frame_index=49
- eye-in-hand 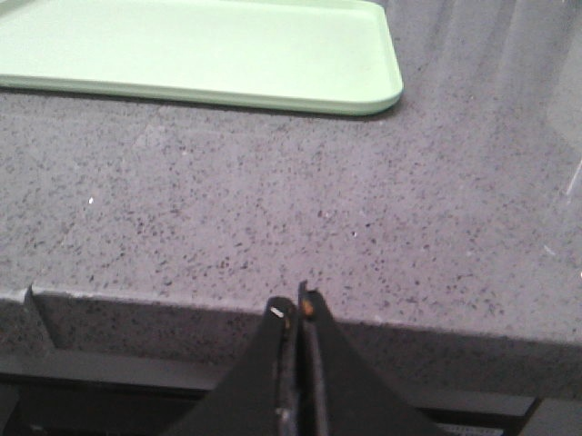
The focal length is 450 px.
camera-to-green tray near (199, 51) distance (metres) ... 0.38
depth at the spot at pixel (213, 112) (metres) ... 0.30
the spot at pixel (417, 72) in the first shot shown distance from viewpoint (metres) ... 0.37
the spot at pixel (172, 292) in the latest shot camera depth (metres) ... 0.17
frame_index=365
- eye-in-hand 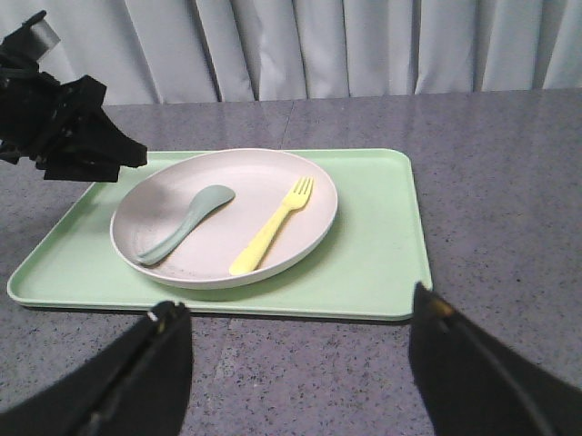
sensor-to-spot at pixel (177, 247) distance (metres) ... 0.44
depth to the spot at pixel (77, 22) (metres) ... 0.72
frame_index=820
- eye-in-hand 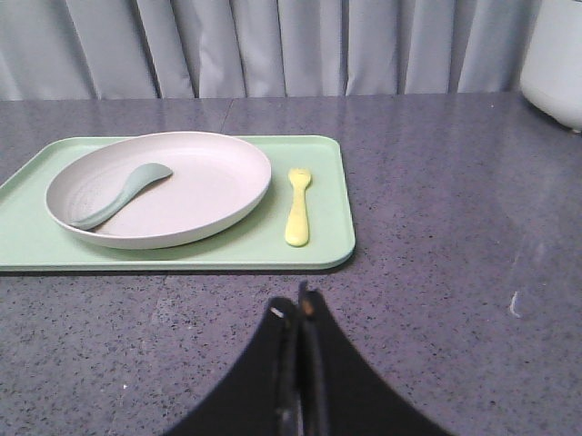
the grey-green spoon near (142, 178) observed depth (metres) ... 0.49
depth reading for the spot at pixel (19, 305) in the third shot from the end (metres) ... 0.17
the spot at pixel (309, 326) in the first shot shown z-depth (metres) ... 0.09
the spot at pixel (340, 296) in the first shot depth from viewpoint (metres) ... 0.18
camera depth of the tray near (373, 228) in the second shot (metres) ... 0.45
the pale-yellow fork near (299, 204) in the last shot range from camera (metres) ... 0.46
